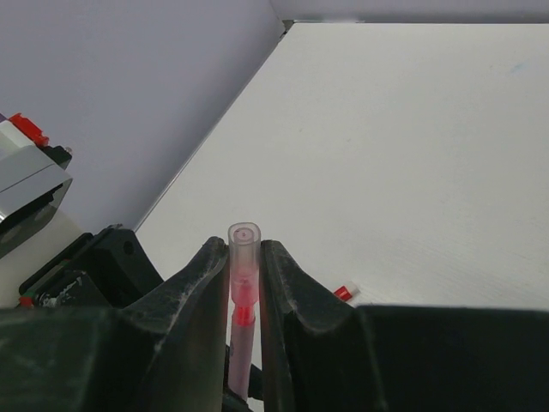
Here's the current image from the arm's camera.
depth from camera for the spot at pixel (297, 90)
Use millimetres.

661 mm

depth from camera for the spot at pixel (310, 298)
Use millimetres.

87 mm

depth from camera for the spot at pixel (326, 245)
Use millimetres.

479 mm

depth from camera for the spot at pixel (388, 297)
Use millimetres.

411 mm

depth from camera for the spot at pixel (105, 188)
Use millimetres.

667 mm

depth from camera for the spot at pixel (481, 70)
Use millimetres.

503 mm

